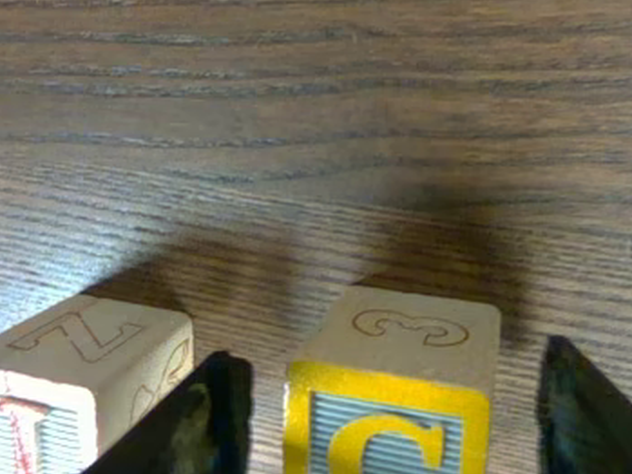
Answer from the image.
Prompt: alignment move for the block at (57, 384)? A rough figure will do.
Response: Go 5 cm left and 0 cm down.

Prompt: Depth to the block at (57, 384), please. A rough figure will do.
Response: Close to 10 cm.

